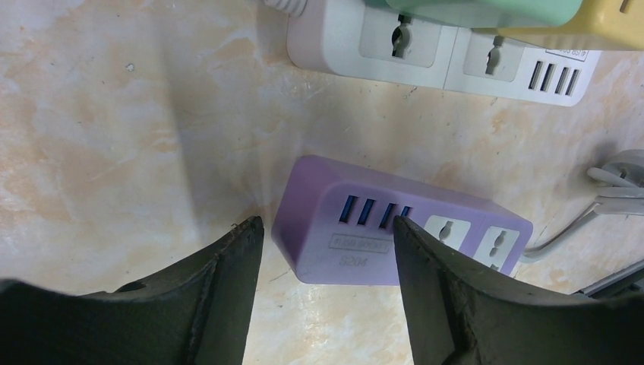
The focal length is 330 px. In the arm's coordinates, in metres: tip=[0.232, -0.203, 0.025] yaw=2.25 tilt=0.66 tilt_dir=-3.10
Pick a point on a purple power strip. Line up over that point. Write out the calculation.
Purple power strip: pixel (342, 199)
Spot straight below the gripper: (327, 225)
Offset right in the picture ≈ 0.000 m
Offset up in the picture ≈ 0.019 m
Picture right, in the arm's axes = (cos(yaw), sin(yaw)) = (cos(2.25), sin(2.25)) = (-0.628, 0.778)
Picture up, in the arm's axes = (-sin(yaw), cos(yaw)) = (-0.778, -0.628)
Move = offset right × picture right + offset up × picture up = 0.000 × (-0.628, 0.778) + 0.019 × (-0.778, -0.628) = (-0.015, -0.012) m
Target = tip + move = (0.232, -0.203) + (-0.015, -0.012) = (0.217, -0.215) m
Length of the move = √((-0.015)² + (-0.012)²) = 0.019 m
Lined up before moving (within 0.02 m)? 0.019 < 0.02, so yes
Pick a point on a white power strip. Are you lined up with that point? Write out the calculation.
White power strip: pixel (345, 33)
Spot straight below the gripper: (327, 225)
Offset right in the picture ≈ -0.002 m
Offset up in the picture ≈ 0.079 m
Picture right, in the arm's axes = (cos(yaw), sin(yaw)) = (cos(2.25), sin(2.25)) = (-0.628, 0.778)
Picture up, in the arm's axes = (-sin(yaw), cos(yaw)) = (-0.778, -0.628)
Move = offset right × picture right + offset up × picture up = -0.002 × (-0.628, 0.778) + 0.079 × (-0.778, -0.628) = (-0.060, -0.051) m
Target = tip + move = (0.232, -0.203) + (-0.060, -0.051) = (0.172, -0.254) m
Length of the move = √((-0.060)² + (-0.051)²) = 0.079 m
Lined up (within 0.02 m)? 0.079 ≥ 0.02, so no
